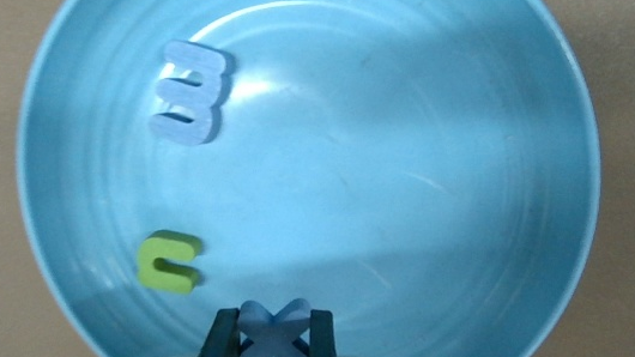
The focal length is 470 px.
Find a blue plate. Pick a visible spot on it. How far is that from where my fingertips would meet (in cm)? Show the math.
Where the fingertips would meet: pixel (272, 354), depth ≈ 16.4 cm
Blue plate: pixel (418, 126), depth ≈ 17.0 cm
Ahead = object depth − fingertip depth = 17.0 − 16.4 = 0.6 cm
Right of the fingertips ≈ 5.3 cm
Down from the fingertips ≈ -8.1 cm
Straight-line distance = √(ahead² + right² + down²) = √(0.6² + 5.3² + (-8.1)²) = 9.7 cm
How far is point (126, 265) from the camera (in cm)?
19.2
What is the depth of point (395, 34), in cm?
16.2
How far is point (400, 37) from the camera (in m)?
0.16
